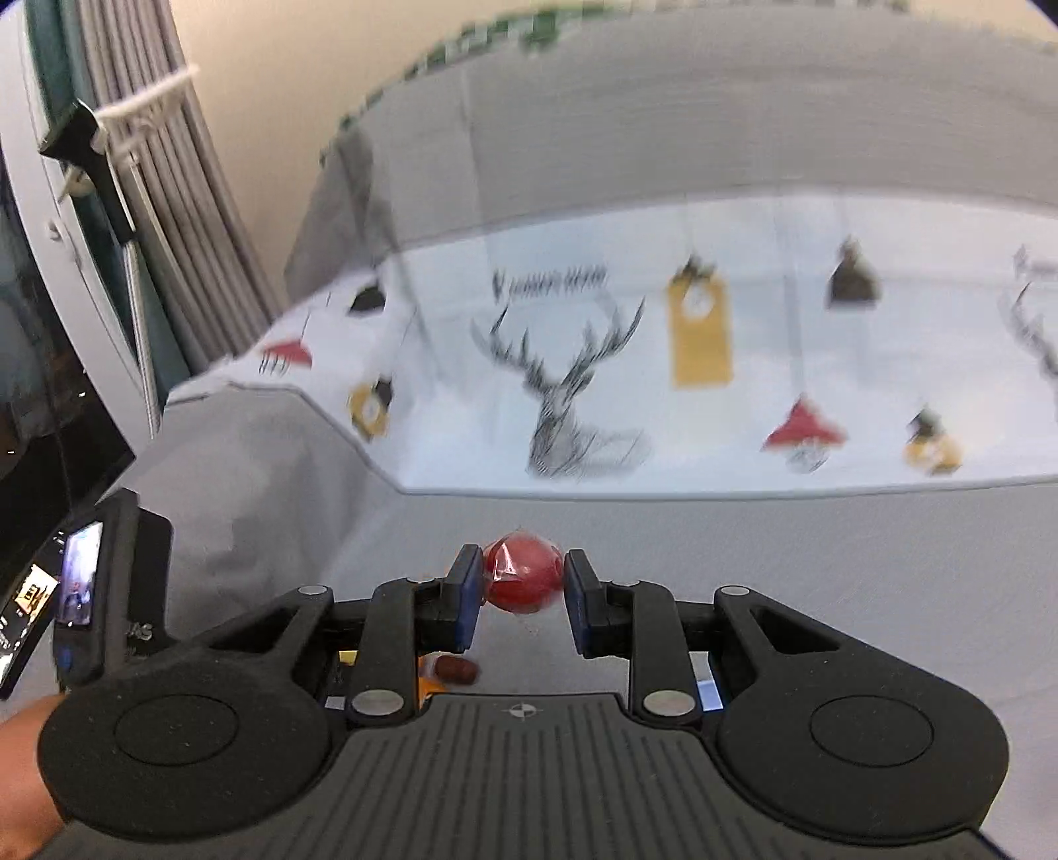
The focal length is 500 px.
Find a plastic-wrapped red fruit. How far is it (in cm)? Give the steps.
Position in the image: (523, 565)
Endpoints: (523, 531), (523, 613)
Size in the image = 613 - 531 = 82 px
Actual size ≈ 2.4 cm
Distance = focal length × actual size / size in the image = 500 × 2.4 / 82 = 14.6 cm
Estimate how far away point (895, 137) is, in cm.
32.4
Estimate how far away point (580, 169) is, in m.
0.464
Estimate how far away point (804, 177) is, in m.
0.385
